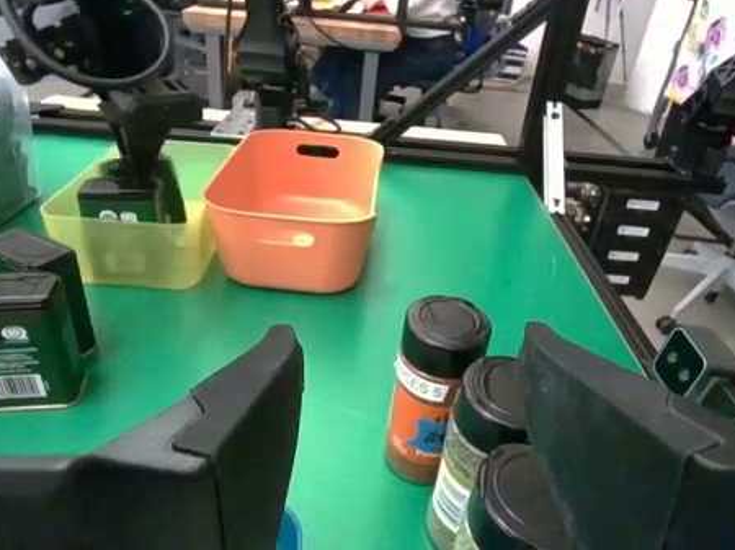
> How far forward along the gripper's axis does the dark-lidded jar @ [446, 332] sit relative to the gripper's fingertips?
Projected onto the approach axis, the distance from the fingertips to the dark-lidded jar @ [446, 332] comes to 14 centimetres.
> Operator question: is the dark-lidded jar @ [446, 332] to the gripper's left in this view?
no
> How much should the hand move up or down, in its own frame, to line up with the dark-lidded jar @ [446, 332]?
The up/down offset of the dark-lidded jar @ [446, 332] from the tool axis, in the gripper's own frame, is 7 centimetres down.
